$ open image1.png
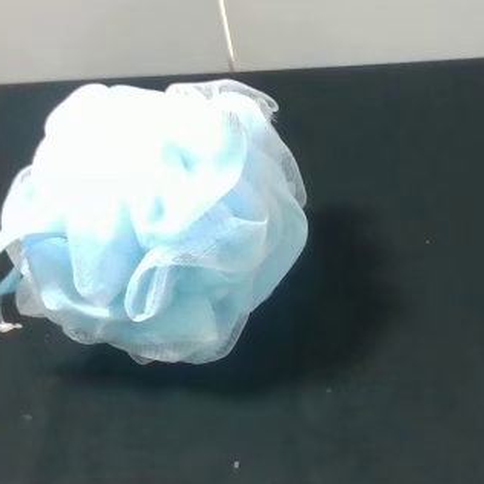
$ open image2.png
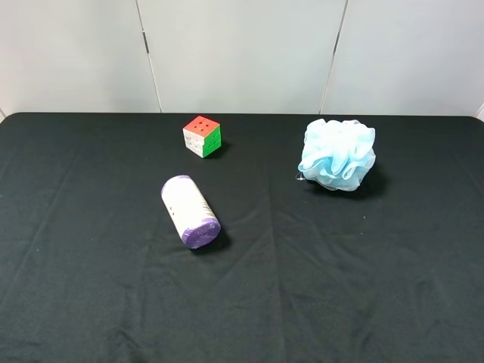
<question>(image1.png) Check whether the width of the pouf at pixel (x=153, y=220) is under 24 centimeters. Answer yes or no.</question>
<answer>Yes</answer>
